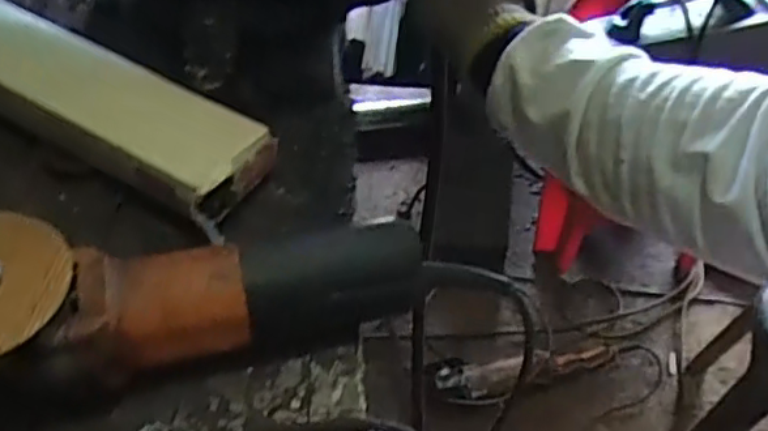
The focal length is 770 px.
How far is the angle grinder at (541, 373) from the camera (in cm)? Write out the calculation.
Endpoints: (434, 385), (614, 356)
True size ≈ 34.4 cm
Size in pixels = sqrt((614 - 434)^2 + (385 - 356)^2) = 182 px
Distance from the camera = focal length * true size / size in pixels = 770 * 34.4 / 182 = 145.5 cm
